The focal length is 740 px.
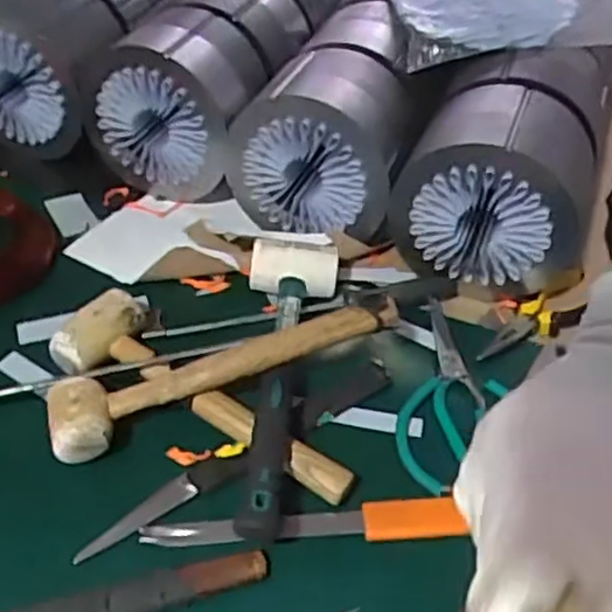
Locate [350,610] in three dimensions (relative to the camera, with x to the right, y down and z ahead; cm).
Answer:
(2.9, 19.8, 47.7)

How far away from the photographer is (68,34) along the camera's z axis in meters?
0.83

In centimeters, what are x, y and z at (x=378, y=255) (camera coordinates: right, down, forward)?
(7.2, -5.0, 72.9)

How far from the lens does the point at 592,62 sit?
0.76 m

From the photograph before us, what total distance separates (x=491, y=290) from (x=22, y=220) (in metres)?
0.45

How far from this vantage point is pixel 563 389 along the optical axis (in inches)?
9.49

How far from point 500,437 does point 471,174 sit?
417 mm

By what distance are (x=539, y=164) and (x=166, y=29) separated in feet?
1.21

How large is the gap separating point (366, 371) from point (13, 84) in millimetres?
465

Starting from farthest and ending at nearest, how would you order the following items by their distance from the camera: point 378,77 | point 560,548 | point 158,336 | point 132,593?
point 378,77 > point 158,336 > point 132,593 > point 560,548

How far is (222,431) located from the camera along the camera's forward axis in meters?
0.55

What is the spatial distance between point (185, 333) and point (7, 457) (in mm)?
174

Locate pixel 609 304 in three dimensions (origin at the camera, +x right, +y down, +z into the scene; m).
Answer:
(0.108, -0.001, 0.264)

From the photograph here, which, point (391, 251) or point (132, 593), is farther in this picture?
point (391, 251)

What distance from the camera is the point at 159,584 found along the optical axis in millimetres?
471

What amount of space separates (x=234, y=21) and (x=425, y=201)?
0.971ft

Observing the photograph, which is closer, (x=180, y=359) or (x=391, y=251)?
(x=180, y=359)

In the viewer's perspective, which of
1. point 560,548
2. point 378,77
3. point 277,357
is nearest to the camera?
point 560,548

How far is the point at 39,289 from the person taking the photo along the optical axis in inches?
26.06

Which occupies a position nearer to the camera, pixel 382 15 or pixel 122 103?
pixel 122 103

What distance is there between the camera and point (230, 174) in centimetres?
73.8

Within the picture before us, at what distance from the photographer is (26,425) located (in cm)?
56.2

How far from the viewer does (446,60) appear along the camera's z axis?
0.72 meters
